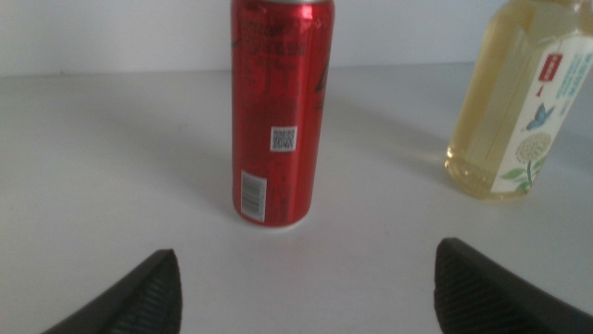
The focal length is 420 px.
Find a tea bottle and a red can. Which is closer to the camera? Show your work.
Tea bottle: at (523, 102), depth ≈ 29.1 cm
Red can: at (277, 110), depth ≈ 22.3 cm
Compare the depths: 22.3 < 29.1
Closer: red can
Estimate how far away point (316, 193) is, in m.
0.324
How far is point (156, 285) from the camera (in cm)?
9.9
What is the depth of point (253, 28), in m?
0.200
